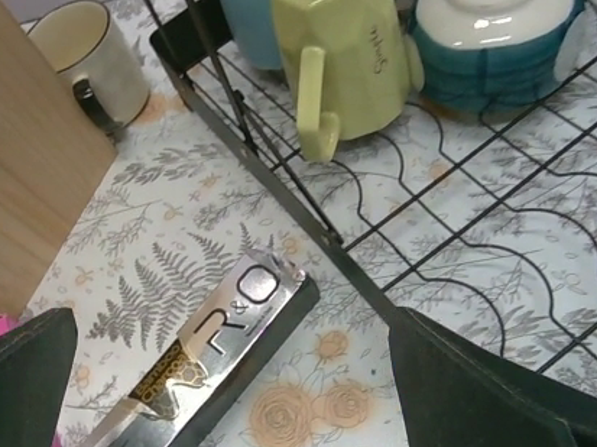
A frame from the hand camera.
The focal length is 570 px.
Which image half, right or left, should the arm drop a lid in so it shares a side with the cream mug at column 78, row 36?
Left.

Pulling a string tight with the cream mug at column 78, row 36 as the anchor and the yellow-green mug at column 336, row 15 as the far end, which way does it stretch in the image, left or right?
Right.

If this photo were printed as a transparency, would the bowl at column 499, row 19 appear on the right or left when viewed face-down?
Left.

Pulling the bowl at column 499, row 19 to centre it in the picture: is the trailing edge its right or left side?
Right.

